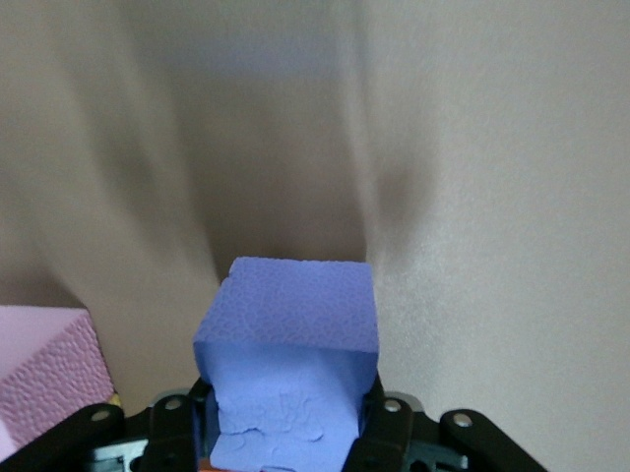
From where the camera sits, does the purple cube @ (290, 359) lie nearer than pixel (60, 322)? yes
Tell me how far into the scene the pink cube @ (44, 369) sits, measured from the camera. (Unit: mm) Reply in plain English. The depth of the pink cube @ (44, 369) is 175 millimeters.
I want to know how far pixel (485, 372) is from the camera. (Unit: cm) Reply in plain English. The estimated depth of pixel (485, 372) from the camera is 19.2 centimeters.
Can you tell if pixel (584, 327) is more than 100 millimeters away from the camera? yes
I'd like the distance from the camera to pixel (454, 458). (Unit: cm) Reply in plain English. Pixel (454, 458) appears at a camera distance of 10.1 centimeters.
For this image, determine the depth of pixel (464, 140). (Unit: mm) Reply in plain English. Pixel (464, 140) is at a depth of 149 millimeters.
